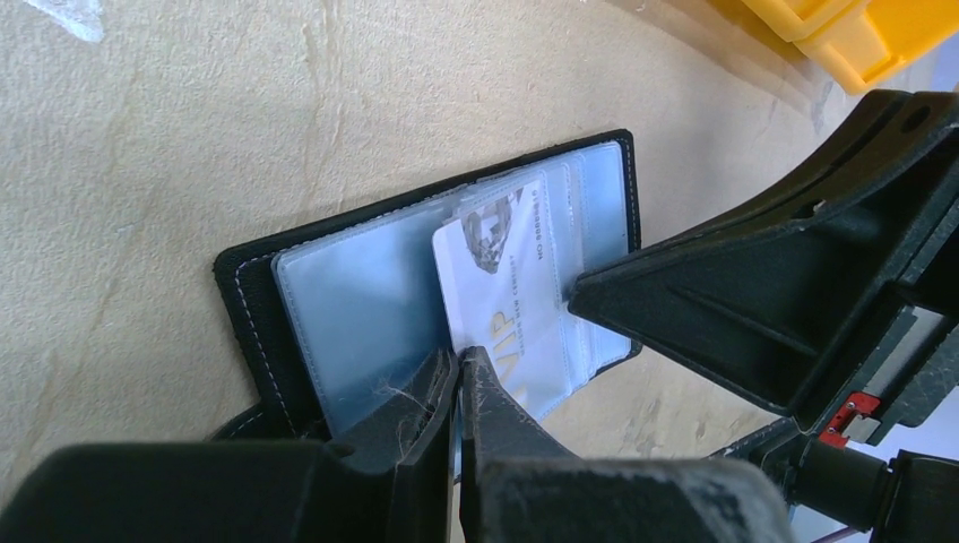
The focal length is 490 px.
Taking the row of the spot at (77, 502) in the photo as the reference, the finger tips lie above it.
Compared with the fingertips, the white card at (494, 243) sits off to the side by 1.0 cm to the right.
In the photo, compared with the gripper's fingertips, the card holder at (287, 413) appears lower.
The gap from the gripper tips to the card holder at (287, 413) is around 5.1 cm.
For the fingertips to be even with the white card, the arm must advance 3.1 cm.
